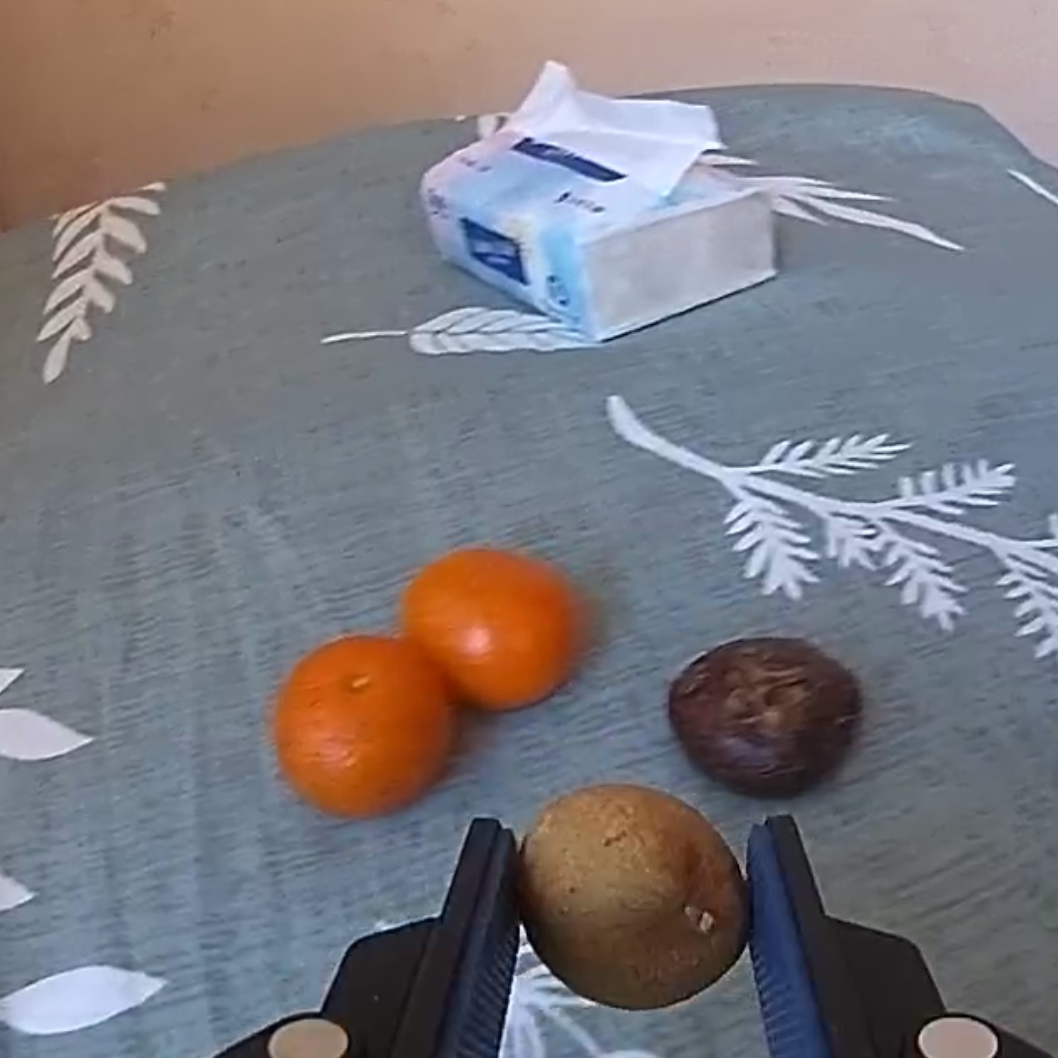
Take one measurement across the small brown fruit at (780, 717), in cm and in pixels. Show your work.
True span ≈ 4.0 cm
Edges: (669, 717), (859, 717)
Span in the image = 859 - 669 = 190 px
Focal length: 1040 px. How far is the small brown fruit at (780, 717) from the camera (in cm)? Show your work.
Depth = focal length * true span / span in the image = 1040 * 4.0 / 190 = 21.9 cm
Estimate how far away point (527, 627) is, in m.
0.230
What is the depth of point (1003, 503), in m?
0.290
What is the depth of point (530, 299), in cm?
39.2
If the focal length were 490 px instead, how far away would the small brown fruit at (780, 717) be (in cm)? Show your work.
Depth = focal length * true span / span in the image = 490 * 4.0 / 190 = 10.3 cm
